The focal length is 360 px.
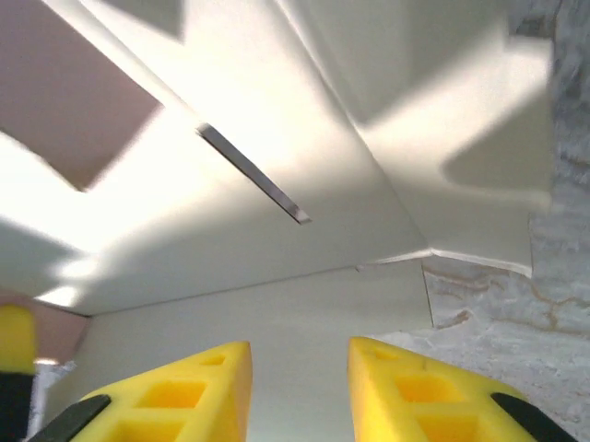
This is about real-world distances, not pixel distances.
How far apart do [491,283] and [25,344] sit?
0.888 feet

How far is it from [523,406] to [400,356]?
0.96 inches

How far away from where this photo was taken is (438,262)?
0.236 m

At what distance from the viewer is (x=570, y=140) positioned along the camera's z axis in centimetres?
19.3

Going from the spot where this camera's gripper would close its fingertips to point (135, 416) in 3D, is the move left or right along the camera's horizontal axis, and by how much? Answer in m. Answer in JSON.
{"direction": "left", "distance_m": 0.028}

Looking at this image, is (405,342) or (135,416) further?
(405,342)

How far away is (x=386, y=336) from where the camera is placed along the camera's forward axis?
0.254m

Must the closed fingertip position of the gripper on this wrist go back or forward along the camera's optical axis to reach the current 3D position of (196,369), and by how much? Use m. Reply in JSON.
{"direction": "back", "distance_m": 0.019}

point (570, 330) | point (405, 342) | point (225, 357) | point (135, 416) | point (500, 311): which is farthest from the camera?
point (405, 342)

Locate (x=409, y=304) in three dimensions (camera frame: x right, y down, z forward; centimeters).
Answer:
(7.8, 5.7, 24.7)

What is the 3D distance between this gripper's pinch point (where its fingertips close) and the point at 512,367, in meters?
0.170

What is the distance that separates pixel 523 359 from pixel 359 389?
0.551 feet

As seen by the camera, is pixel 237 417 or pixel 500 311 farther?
pixel 500 311

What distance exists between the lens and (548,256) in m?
0.195

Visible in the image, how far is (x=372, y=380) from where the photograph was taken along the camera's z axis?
0.226 feet

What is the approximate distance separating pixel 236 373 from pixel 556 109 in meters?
0.221

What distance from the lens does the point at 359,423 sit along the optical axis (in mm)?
81

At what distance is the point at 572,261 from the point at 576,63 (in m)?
0.108

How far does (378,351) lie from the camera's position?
0.269 ft

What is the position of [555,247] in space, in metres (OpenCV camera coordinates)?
(0.141, 0.014, 0.194)

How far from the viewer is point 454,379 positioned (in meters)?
0.068

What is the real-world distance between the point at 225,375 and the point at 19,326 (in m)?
0.195

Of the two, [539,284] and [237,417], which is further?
[539,284]

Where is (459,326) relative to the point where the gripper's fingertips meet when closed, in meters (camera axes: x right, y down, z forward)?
(0.101, 0.030, 0.131)

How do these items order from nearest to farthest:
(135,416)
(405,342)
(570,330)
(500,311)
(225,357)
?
(135,416), (225,357), (570,330), (500,311), (405,342)

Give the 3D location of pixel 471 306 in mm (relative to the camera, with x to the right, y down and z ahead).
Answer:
(108, 52, 220)

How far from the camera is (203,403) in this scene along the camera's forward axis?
62mm
